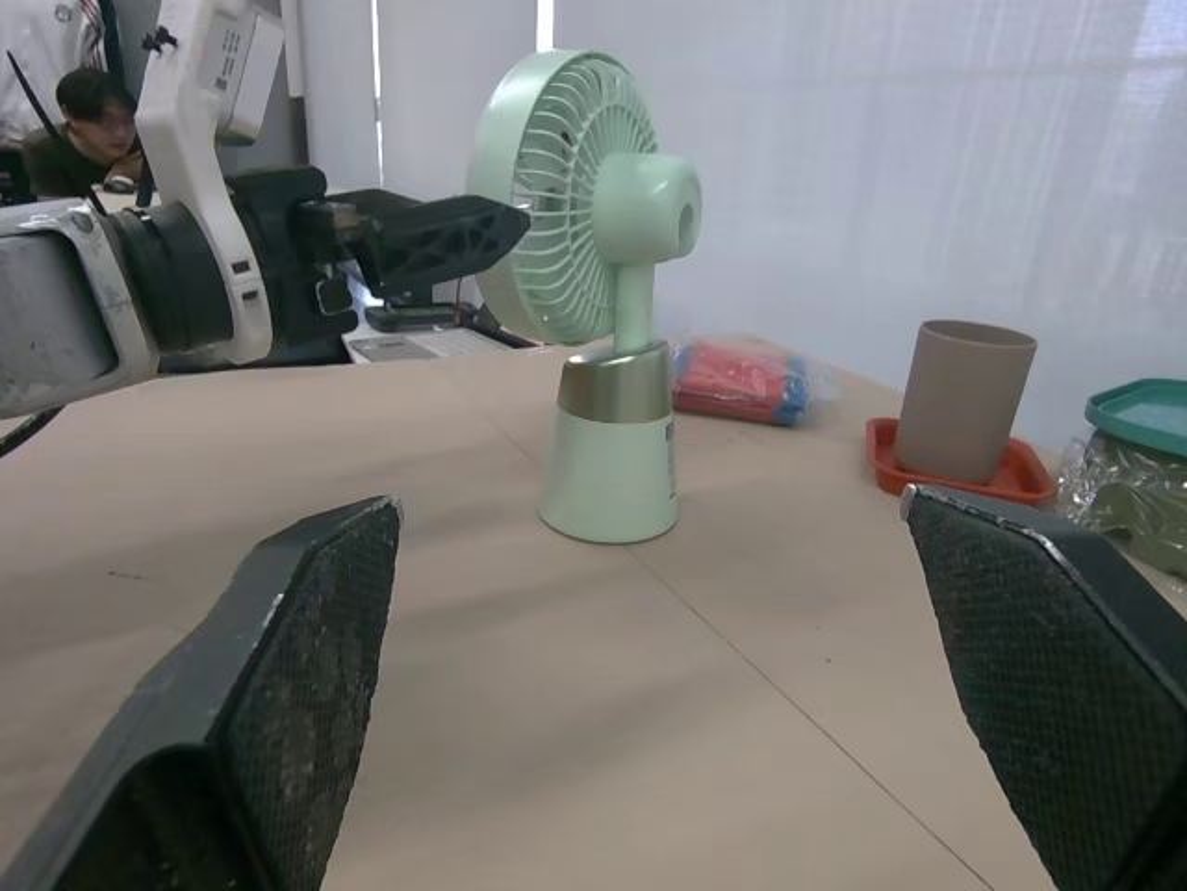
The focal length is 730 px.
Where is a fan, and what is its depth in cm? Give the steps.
Pixel: (603, 318)
Edges: (584, 52), (584, 539)
Apparent size = 539 − 52 = 487 px
True size ≈ 23.8 cm
Distance = focal length × true size / apparent size = 730 × 23.8 / 487 = 35.7 cm
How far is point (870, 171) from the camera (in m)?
0.844
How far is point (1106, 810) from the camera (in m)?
0.064
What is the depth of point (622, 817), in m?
0.233
